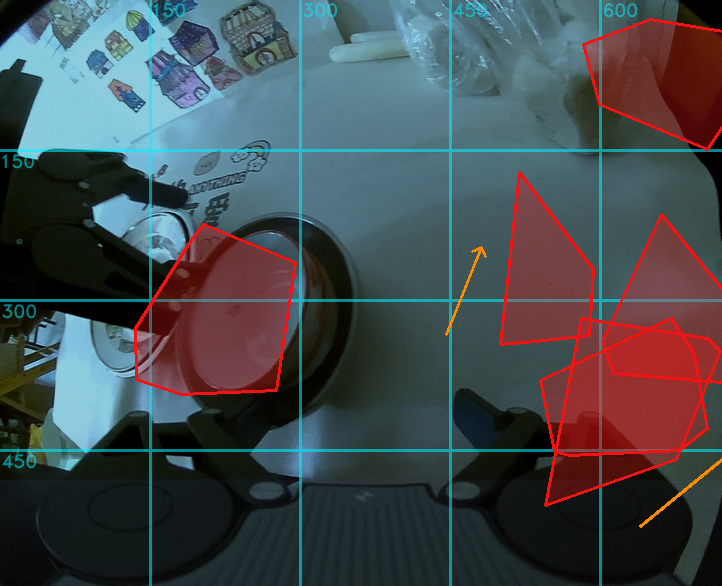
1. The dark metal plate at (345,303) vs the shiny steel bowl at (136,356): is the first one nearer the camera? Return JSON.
{"result": true}
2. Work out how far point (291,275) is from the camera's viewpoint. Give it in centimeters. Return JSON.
{"result_cm": 16.2}
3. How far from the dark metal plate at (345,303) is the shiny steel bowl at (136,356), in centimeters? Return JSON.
{"result_cm": 21.9}
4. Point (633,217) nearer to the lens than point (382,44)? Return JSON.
{"result": true}
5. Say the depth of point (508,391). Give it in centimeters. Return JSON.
{"result_cm": 17.0}
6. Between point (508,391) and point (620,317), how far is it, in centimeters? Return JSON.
{"result_cm": 8.3}
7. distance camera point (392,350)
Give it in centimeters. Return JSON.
{"result_cm": 19.9}
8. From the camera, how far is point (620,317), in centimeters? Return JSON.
{"result_cm": 15.6}
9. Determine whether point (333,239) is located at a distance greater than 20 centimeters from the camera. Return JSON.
{"result": false}
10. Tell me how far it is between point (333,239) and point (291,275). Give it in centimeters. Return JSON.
{"result_cm": 2.7}
